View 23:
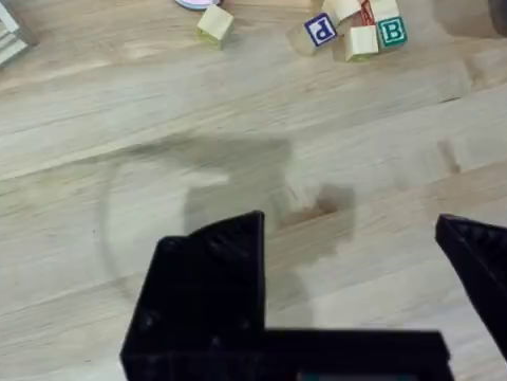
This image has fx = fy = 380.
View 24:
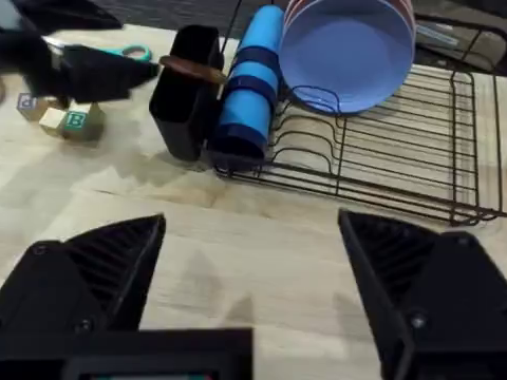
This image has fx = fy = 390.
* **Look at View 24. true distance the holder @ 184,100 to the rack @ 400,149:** 326mm
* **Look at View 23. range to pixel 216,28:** 415mm
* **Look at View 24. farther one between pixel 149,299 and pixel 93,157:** Pixel 93,157
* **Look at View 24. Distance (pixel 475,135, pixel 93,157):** 574mm
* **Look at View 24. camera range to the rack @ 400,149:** 582mm
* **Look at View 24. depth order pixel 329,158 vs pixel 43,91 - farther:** Pixel 329,158
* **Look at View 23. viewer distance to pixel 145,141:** 439mm
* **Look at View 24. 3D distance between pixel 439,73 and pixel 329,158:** 260mm
